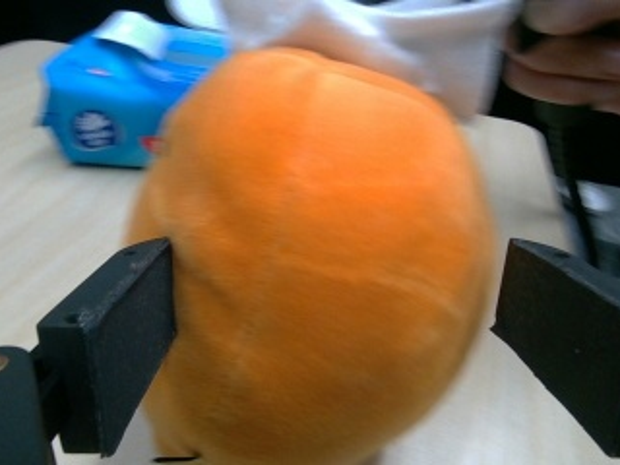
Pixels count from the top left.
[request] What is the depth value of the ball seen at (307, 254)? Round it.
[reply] 7 cm
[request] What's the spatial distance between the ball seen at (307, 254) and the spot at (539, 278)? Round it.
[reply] 5 cm
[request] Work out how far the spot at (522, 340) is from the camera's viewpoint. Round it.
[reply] 8 cm
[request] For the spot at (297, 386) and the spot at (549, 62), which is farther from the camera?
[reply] The spot at (549, 62)
